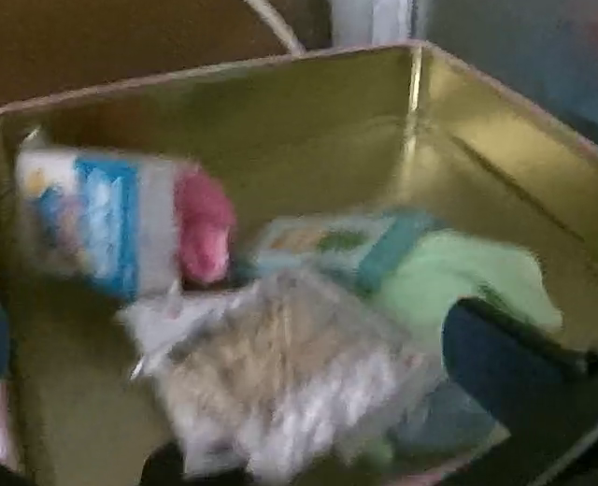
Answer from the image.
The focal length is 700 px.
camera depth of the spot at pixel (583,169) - 35.7 cm.
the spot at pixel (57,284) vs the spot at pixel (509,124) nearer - The spot at pixel (57,284).
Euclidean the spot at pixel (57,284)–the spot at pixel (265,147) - 18.2 cm.
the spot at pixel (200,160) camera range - 45.1 cm.
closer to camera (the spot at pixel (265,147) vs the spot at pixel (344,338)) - The spot at pixel (344,338).
